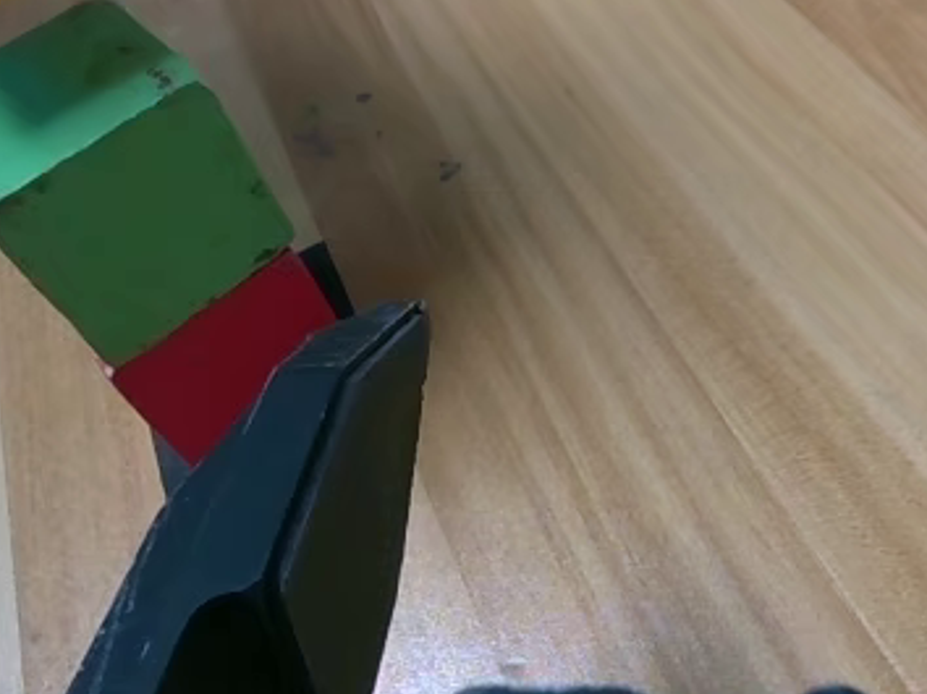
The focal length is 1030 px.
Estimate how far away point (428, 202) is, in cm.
25.2
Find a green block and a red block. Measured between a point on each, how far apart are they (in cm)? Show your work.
Green block: pixel (85, 142), depth ≈ 15.7 cm
Red block: pixel (195, 383), depth ≈ 19.5 cm
Difference across the image ≈ 4.0 cm
Depth difference = 19.5 - 15.7 = 3.8 cm
Total distance = √(difference across the image² + depth difference²) = √(4.0² + 3.8²) = 5.5 cm
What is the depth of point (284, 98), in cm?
28.8
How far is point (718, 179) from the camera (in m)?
0.243
